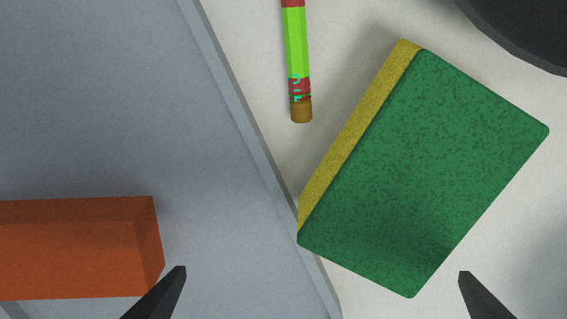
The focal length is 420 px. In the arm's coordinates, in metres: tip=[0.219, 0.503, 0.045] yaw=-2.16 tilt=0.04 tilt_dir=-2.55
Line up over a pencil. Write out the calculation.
Pencil: pixel (295, 38)
Where the gripper would land: (319, 218)
Error right in the image ≈ -0.010 m
Error up in the image ≈ 0.087 m
Image right, in the arm's axes = (cos(yaw), sin(yaw)) = (cos(-2.16), sin(-2.16)) = (-0.556, -0.831)
Image up, in the arm's axes = (-sin(yaw), cos(yaw)) = (0.831, -0.556)
Move = error right · image right + error up · image up = -0.010 · (-0.556, -0.831) + 0.087 · (0.831, -0.556) = (0.078, -0.040) m
New position = tip + move = (0.219, 0.503) + (0.078, -0.040) = (0.297, 0.463) m
Length of the move = √(0.078² + (-0.040)²) = 0.088 m
Already lined up (within 0.02 m)? 0.088 ≥ 0.02, so no
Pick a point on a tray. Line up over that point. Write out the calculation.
Tray: pixel (134, 124)
Where the gripper would land: (319, 218)
Error right in the image ≈ -0.082 m
Error up in the image ≈ 0.050 m
Image right, in the arm's axes = (cos(yaw), sin(yaw)) = (cos(-2.16), sin(-2.16)) = (-0.556, -0.831)
Image up, in the arm's axes = (-sin(yaw), cos(yaw)) = (0.831, -0.556)
Move = error right · image right + error up · image up = -0.082 · (-0.556, -0.831) + 0.050 · (0.831, -0.556) = (0.087, 0.040) m
New position = tip + move = (0.219, 0.503) + (0.087, 0.040) = (0.306, 0.543) m
Length of the move = √(0.087² + 0.040²) = 0.096 m
Already lined up (within 0.02 m)? 0.096 ≥ 0.02, so no
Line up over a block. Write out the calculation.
Block: pixel (64, 248)
Where the gripper would land: (319, 218)
Error right in the image ≈ -0.111 m
Error up in the image ≈ 0.002 m
Image right, in the arm's axes = (cos(yaw), sin(yaw)) = (cos(-2.16), sin(-2.16)) = (-0.556, -0.831)
Image up, in the arm's axes = (-sin(yaw), cos(yaw)) = (0.831, -0.556)
Move = error right · image right + error up · image up = -0.111 · (-0.556, -0.831) + 0.002 · (0.831, -0.556) = (0.063, 0.091) m
New position = tip + move = (0.219, 0.503) + (0.063, 0.091) = (0.282, 0.594) m
Length of the move = √(0.063² + 0.091²) = 0.111 m
Already lined up (within 0.02 m)? 0.111 ≥ 0.02, so no
